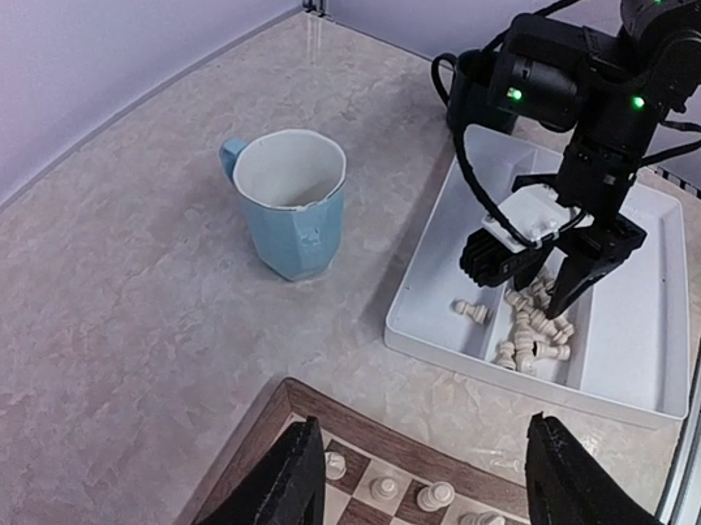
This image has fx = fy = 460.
Still short of the white tray at (x=627, y=371) after the jaws advance 92 millimeters straight ahead? Yes or no?
Answer: Yes.
how much further forward from the jaw tips to the black mug at (x=473, y=111)
Answer: About 437 millimeters.
How far in front of the tool tip does the light-blue mug at (x=288, y=173) sit along the gripper's axis, ignoring sideways offset?
Answer: About 279 millimeters.
How far is the light-blue mug at (x=288, y=173) displaced sideways from the gripper fingers?
Answer: 105 millimeters to the left.
Estimate how far the black mug at (x=473, y=111) sits to the left or right of the gripper tips.
Answer: 62 millimeters to the right.
